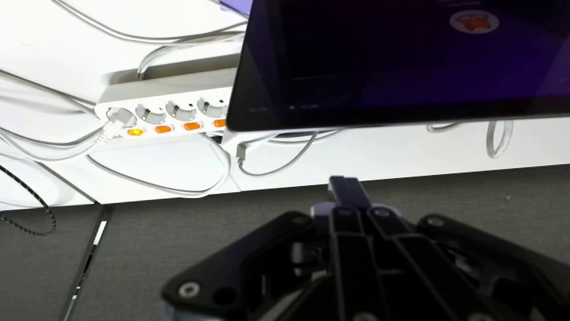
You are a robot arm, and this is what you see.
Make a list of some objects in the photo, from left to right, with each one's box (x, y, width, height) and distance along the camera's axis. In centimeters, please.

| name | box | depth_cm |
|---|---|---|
| white cable | [0, 109, 134, 54] | 40.1 |
| white cable | [52, 0, 195, 46] | 37.5 |
| white cable | [87, 133, 144, 65] | 55.4 |
| white power strip | [95, 68, 141, 71] | 39.5 |
| white power plug | [98, 108, 38, 35] | 40.3 |
| white cable | [137, 32, 107, 49] | 38.9 |
| black monitor | [227, 0, 343, 132] | 19.4 |
| white cable | [426, 123, 36, 10] | 49.1 |

